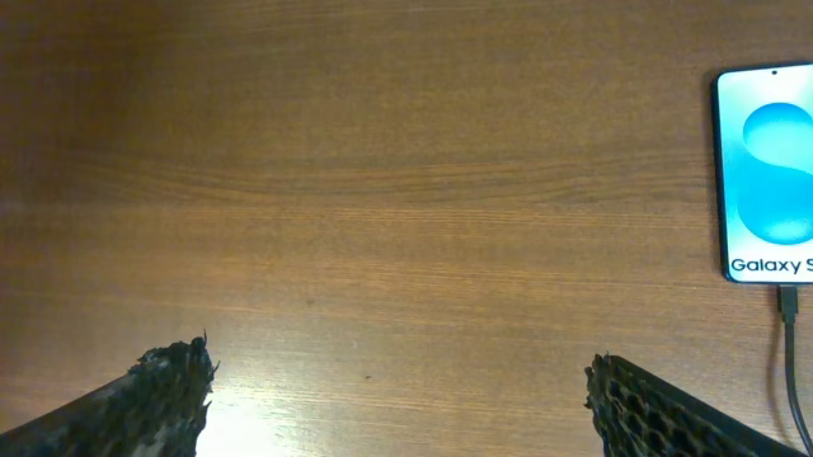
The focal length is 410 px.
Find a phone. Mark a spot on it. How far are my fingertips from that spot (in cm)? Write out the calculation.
Where the fingertips would meet: pixel (402, 374), depth ≈ 9.5 cm
Phone: pixel (764, 95), depth ≈ 30.1 cm
Ahead = object depth − fingertip depth = 30.1 − 9.5 = 20.6 cm
Right of the fingertips ≈ 26.4 cm
Down from the fingertips ≈ -13.2 cm
Straight-line distance = √(ahead² + right² + down²) = √(20.6² + 26.4² + (-13.2)²) = 36.0 cm
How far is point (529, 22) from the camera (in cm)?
34.8
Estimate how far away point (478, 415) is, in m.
0.331
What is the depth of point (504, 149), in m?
0.343
